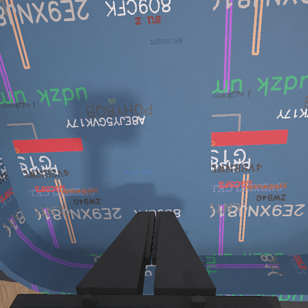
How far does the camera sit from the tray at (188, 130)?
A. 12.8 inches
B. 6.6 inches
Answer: B
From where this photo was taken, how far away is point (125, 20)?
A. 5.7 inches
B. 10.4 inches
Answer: A
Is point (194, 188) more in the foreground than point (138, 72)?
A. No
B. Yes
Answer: A
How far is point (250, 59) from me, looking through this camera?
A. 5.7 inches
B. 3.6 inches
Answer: A
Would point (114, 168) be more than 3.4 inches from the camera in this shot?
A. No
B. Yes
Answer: B
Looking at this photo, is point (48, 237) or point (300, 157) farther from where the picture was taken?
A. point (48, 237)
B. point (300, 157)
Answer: A
